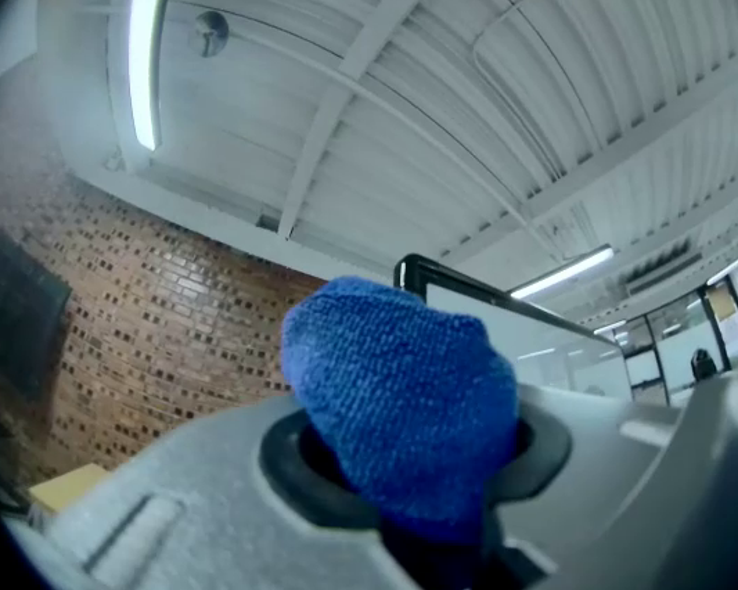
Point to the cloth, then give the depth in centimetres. [402, 391], 6.2 cm
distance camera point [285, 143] 113.7 cm
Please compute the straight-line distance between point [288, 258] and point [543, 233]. 215.0 cm
